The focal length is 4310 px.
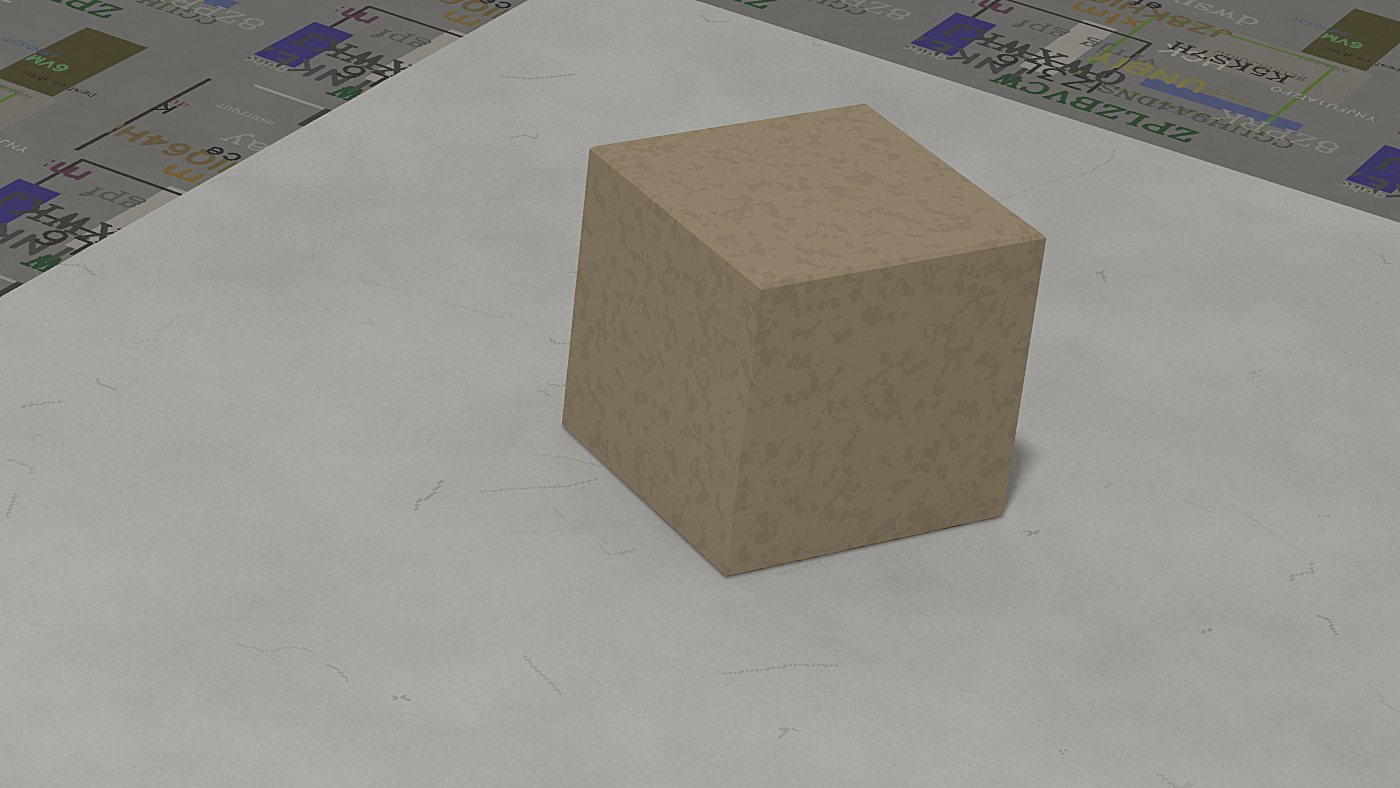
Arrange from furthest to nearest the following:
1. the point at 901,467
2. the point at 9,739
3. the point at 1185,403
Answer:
the point at 1185,403 → the point at 901,467 → the point at 9,739

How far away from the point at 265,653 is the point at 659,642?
73 mm

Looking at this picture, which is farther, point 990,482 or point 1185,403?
point 1185,403

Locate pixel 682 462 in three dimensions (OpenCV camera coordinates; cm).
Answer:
(-0.3, 1.3, 82.8)

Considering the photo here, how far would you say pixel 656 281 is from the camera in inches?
32.46

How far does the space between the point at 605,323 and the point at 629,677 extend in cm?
8.8

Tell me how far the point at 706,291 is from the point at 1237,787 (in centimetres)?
13.6

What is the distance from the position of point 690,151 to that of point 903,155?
0.043 m

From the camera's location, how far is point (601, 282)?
2.766ft

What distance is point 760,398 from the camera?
0.804 m

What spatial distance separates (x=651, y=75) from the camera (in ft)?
3.368

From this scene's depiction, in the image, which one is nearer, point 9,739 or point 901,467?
point 9,739

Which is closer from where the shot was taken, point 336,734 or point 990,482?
point 336,734

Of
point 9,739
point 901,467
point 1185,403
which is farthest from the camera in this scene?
point 1185,403

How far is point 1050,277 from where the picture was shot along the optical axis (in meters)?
0.952

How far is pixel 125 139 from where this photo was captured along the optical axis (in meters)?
2.786

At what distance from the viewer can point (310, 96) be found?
2874 mm

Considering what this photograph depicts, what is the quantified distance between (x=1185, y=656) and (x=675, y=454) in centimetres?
10.5

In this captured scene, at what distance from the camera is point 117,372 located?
2.850 feet

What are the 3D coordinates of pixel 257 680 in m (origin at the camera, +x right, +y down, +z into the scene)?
(-0.079, 0.051, 0.772)

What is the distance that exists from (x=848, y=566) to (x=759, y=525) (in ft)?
0.073

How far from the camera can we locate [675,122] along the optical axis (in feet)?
3.295

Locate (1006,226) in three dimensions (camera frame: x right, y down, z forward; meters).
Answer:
(0.059, -0.032, 0.825)
